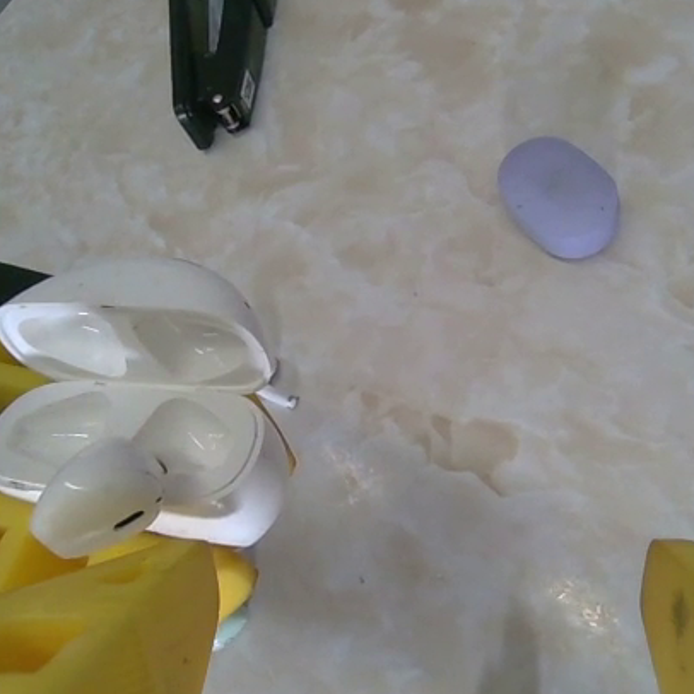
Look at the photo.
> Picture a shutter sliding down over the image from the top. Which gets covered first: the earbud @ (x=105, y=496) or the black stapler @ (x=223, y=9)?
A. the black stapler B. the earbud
A
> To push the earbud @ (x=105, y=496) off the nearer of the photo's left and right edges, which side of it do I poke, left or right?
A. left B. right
B
